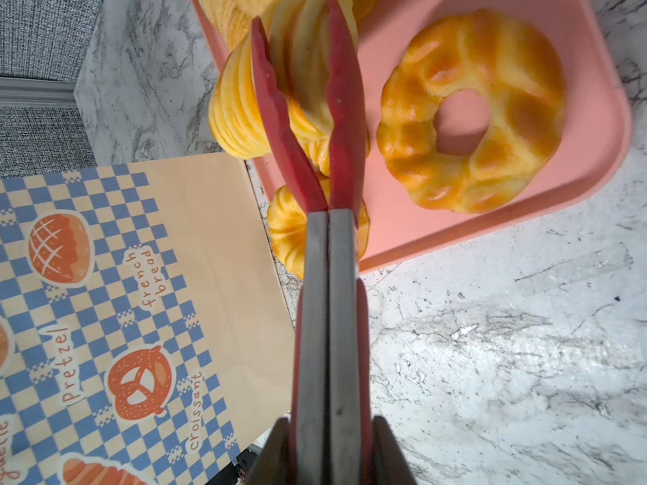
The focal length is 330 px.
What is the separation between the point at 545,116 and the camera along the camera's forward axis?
0.159 metres

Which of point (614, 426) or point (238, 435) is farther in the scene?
point (238, 435)

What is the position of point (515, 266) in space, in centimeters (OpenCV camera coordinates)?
(12.4, 1.5, 20.7)

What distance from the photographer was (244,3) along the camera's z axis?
229mm

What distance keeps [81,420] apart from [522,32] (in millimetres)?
363

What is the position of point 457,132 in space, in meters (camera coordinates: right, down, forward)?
(0.086, -0.066, 0.209)

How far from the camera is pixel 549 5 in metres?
0.165

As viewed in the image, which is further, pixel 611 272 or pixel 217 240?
pixel 217 240

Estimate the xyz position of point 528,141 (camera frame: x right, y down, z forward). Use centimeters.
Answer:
(10.4, -4.8, 16.3)

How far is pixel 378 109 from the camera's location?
243mm

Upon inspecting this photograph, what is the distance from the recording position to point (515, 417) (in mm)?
228

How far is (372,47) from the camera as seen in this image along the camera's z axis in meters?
0.236

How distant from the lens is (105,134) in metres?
0.664

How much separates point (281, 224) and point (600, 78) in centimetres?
22.4

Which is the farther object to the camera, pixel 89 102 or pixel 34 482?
pixel 89 102

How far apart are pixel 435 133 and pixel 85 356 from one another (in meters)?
0.297

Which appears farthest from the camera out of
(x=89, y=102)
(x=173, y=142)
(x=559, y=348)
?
(x=89, y=102)

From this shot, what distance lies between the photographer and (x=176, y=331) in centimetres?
29.9

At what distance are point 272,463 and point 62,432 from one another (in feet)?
0.831

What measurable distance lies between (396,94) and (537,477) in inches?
10.64

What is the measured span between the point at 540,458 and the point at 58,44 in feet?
3.053

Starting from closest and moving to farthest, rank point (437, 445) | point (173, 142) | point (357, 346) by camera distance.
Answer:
point (357, 346), point (437, 445), point (173, 142)

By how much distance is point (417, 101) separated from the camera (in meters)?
0.200
